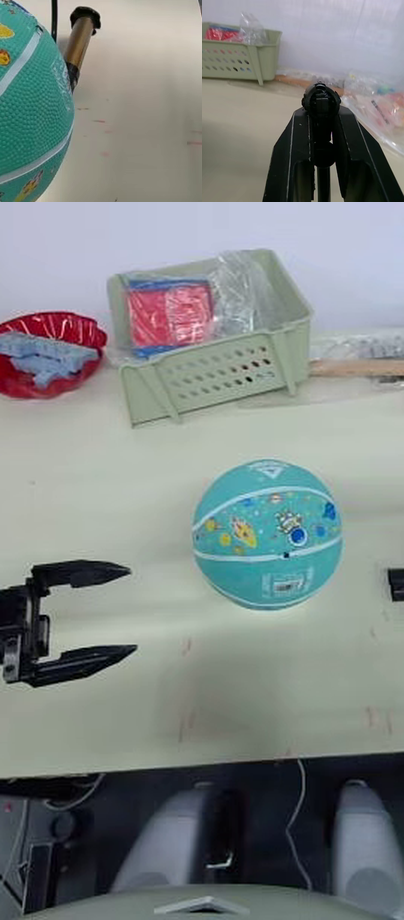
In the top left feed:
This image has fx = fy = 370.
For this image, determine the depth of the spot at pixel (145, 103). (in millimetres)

approximately 421 millimetres

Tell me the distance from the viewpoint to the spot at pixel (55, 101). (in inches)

approximately 8.3 inches

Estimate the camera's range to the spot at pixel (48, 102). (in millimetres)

approximately 204 millimetres

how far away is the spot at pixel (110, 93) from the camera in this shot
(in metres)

approximately 0.434 metres

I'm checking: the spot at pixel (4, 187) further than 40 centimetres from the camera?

no

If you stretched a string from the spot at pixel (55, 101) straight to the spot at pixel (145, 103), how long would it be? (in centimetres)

approximately 22.3 centimetres

